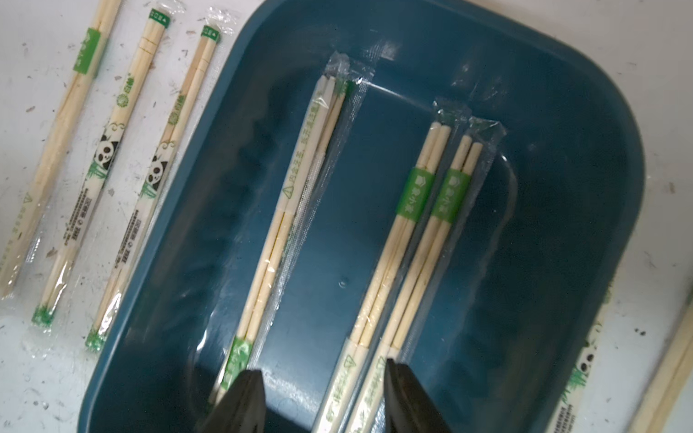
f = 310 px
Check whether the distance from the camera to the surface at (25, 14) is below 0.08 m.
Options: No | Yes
No
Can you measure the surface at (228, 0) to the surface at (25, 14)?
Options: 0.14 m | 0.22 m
0.14 m
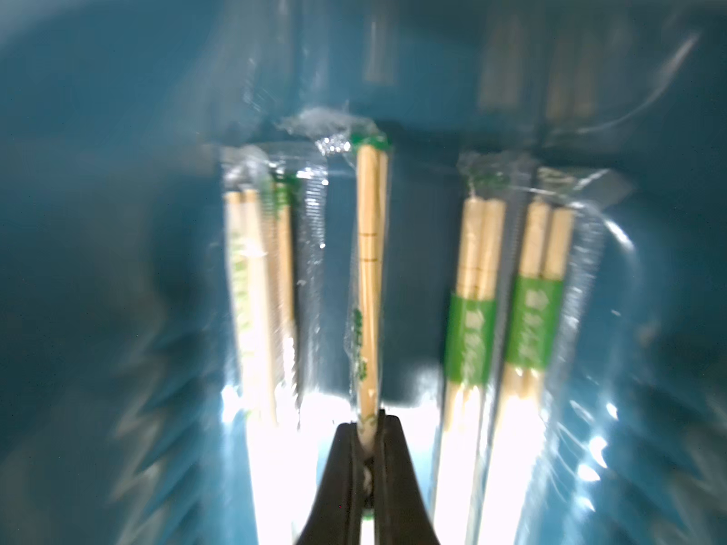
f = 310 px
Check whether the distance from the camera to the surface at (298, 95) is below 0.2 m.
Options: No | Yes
Yes
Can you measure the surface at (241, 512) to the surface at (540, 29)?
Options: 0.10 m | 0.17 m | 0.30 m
0.17 m
